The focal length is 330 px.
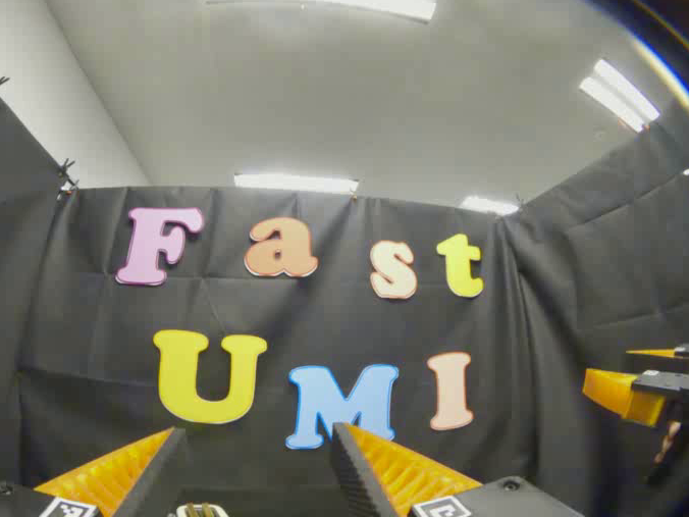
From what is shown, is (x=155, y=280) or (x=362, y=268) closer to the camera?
(x=155, y=280)

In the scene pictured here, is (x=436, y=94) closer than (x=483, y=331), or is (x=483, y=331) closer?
(x=483, y=331)

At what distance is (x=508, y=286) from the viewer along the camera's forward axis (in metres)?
1.04

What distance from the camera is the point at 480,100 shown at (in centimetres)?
245.4

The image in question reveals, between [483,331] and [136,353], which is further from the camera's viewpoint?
[483,331]

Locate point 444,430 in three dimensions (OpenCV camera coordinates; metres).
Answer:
(0.395, 0.654, 0.962)

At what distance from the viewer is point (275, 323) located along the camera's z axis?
1043mm

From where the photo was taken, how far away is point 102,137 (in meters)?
2.35

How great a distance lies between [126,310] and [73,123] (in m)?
2.36

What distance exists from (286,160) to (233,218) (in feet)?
8.29

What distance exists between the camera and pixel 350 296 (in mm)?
1147

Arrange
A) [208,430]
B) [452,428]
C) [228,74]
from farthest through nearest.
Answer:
[228,74]
[452,428]
[208,430]

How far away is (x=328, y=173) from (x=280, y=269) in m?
2.82

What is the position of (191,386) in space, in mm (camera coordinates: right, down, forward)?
(-459, 456, 853)

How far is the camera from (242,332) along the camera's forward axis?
99.7 cm

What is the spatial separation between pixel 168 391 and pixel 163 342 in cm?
18.6

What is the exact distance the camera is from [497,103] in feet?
7.96

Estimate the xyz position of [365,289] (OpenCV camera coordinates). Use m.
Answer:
(0.077, 0.123, 1.171)

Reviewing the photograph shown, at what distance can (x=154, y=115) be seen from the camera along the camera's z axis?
2634mm

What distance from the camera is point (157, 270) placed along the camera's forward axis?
3.381ft

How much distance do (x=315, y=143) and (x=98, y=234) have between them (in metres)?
2.64

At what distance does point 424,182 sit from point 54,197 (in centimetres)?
358.0

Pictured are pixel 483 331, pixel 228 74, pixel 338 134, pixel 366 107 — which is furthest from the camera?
pixel 338 134
